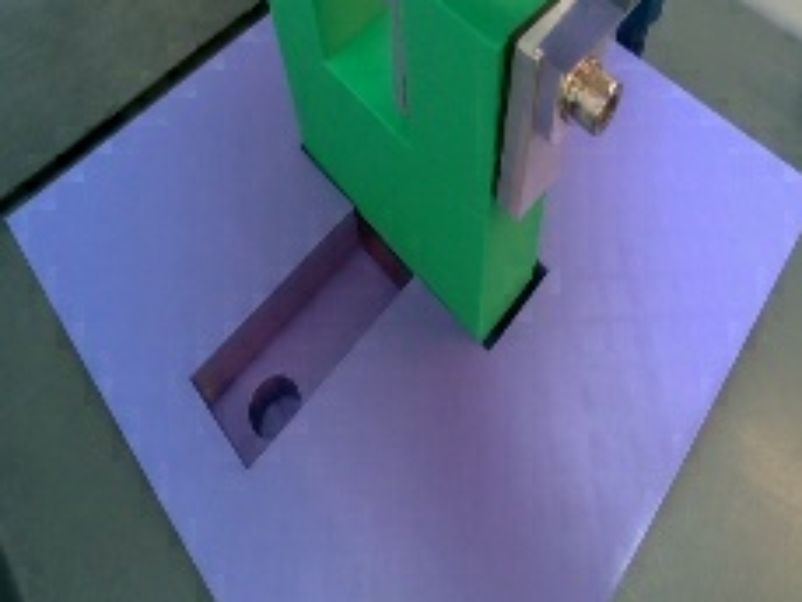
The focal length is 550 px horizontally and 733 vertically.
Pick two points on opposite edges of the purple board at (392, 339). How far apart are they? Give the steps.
True size ≈ 24.2 cm
Edge pixels: (72, 172), (670, 485)
Apparent size = √((670 - 72)² + (485 - 172)²) = 675 px
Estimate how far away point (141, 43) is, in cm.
31.2
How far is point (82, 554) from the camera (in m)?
0.211
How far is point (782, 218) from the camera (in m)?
0.210
